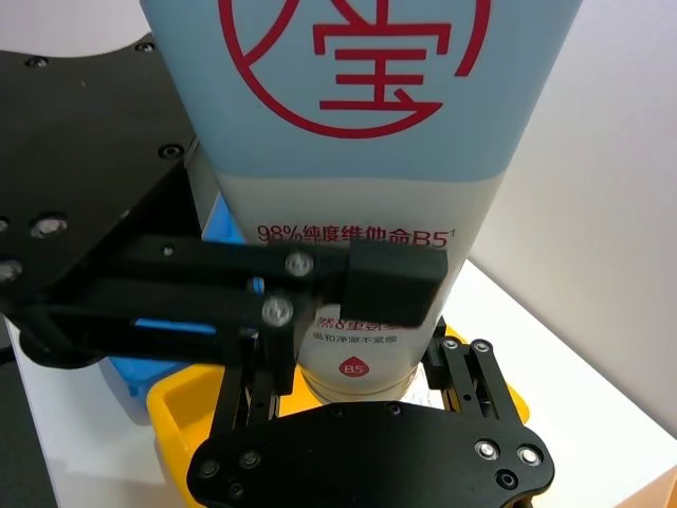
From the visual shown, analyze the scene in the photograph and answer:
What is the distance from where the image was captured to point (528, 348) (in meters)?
0.465

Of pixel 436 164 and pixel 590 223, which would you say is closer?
pixel 436 164

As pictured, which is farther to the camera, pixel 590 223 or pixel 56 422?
pixel 590 223

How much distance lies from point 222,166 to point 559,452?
42.7 centimetres

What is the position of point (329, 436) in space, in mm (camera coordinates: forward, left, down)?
(111, 3, 49)

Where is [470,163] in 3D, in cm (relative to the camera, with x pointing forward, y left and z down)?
(8.2, -2.6, -1.8)

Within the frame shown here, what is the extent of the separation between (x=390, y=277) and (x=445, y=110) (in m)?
0.036

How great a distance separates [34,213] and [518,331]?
1.623 feet

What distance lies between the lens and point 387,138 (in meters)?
0.078

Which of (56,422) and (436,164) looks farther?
(56,422)

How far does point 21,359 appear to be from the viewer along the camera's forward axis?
34.3cm

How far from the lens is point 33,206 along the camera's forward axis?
0.237 ft

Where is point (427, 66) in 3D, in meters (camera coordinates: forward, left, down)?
(0.067, -0.014, -0.030)

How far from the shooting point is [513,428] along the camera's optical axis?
112mm

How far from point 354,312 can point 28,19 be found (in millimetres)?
743

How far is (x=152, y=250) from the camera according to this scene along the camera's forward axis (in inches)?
2.93

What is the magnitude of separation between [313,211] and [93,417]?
32.8cm

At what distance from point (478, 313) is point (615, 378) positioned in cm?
16.6

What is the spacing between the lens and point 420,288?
92mm

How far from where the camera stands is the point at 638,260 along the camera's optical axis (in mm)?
409

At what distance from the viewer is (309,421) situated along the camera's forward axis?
0.379 ft

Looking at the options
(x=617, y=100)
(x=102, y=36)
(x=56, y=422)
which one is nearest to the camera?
(x=56, y=422)

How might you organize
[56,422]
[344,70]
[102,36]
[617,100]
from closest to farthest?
[344,70]
[56,422]
[617,100]
[102,36]
